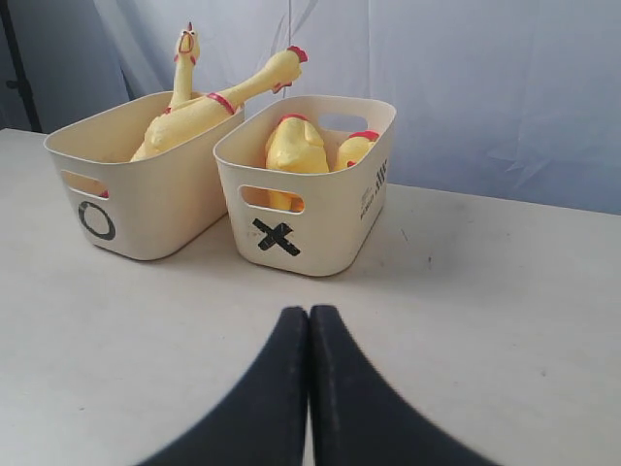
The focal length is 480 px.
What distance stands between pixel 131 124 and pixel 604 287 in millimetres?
623

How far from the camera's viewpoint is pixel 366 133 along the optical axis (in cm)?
67.9

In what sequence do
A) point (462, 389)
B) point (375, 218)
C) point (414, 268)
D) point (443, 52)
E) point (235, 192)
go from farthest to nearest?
point (443, 52) > point (375, 218) > point (414, 268) > point (235, 192) > point (462, 389)

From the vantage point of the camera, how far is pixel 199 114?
61.7cm

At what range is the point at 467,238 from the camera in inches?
24.59

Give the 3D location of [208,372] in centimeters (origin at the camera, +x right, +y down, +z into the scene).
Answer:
(-9.6, 15.2, 45.7)

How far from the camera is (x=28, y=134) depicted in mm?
1019

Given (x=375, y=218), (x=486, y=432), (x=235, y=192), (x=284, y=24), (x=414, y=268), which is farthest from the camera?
(x=284, y=24)

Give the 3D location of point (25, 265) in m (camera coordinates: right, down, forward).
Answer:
(-0.363, 0.068, 0.618)

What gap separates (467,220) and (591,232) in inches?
5.97

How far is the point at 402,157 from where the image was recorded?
0.87 meters

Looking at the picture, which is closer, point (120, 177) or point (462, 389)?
point (462, 389)

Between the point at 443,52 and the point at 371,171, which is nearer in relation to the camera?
the point at 371,171

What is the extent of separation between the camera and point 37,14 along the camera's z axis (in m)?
1.09

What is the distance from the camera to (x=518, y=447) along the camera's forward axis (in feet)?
1.25

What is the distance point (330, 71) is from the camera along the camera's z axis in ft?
2.74

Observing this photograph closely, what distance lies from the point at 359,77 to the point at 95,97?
689mm

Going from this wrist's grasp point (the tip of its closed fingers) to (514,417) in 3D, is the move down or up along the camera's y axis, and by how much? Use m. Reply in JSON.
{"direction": "down", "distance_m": 0.139}

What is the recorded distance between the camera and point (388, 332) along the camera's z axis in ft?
1.60

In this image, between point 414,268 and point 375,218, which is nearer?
point 414,268

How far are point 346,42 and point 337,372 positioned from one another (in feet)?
2.55

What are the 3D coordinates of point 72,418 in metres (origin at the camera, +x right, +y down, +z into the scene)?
(-0.206, 0.180, 0.421)

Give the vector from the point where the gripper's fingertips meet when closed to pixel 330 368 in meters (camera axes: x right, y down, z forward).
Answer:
(0.004, -0.004, -0.034)

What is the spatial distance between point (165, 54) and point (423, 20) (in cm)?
53.9

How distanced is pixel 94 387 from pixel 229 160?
28.0 cm

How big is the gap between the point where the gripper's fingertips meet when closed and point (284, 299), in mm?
425

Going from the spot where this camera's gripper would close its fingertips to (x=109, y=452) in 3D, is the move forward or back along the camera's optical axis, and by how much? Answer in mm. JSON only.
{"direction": "forward", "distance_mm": 272}
